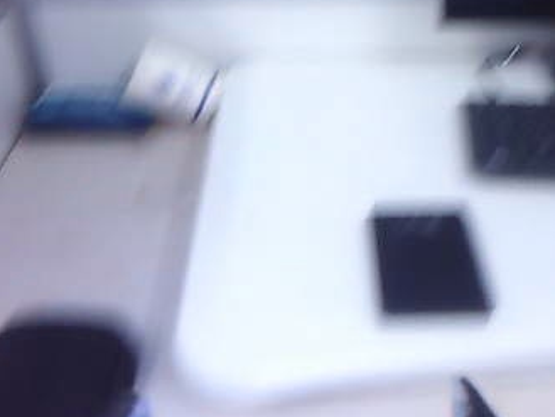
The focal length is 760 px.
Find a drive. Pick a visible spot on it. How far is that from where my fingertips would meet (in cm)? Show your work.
Where the fingertips would meet: pixel (300, 405), depth: about 9.5 cm
Drive: pixel (427, 260), depth: about 57.6 cm
Forward = object depth - fingertip depth = 57.6 - 9.5 = 48.1 cm
Right of the fingertips: about 4.9 cm
Down from the fingertips: about 8.4 cm
Distance = sqrt(forward^2 + right^2 + down^2) = sqrt(48.1^2 + 4.9^2 + 8.4^2) = 49.1 cm
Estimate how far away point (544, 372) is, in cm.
55.3
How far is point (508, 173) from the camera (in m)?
0.669
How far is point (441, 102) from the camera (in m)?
0.811
